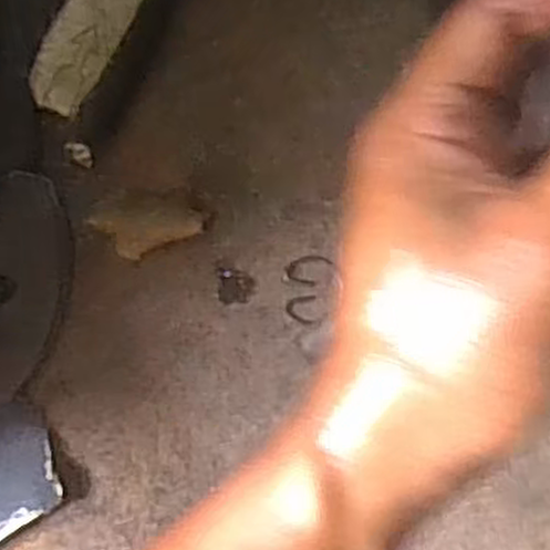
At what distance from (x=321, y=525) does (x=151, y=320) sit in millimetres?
232

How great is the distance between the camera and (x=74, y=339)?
1.417ft

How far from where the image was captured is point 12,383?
43.5 centimetres

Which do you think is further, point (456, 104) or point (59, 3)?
point (59, 3)

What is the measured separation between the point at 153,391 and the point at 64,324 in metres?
0.054

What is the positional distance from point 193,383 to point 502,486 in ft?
0.497

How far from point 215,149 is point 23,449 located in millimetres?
173

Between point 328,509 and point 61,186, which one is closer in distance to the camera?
point 328,509

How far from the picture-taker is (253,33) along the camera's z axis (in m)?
0.410

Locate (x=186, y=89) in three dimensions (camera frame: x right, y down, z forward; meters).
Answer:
(-0.042, -0.088, 0.417)

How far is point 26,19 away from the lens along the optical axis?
416mm

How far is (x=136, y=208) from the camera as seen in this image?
0.412 meters

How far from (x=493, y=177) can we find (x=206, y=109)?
0.234 m

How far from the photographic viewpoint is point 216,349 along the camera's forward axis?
0.422 meters

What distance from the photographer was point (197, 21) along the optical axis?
16.36 inches

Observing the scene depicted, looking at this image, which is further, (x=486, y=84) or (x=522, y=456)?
(x=522, y=456)

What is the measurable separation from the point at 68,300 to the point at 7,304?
2.8 centimetres

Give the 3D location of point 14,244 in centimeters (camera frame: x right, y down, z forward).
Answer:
(-12.3, -1.5, 42.4)

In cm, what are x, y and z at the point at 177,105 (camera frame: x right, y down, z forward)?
(-4.6, -8.1, 41.8)

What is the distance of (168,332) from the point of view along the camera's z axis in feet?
1.386

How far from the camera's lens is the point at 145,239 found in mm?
415
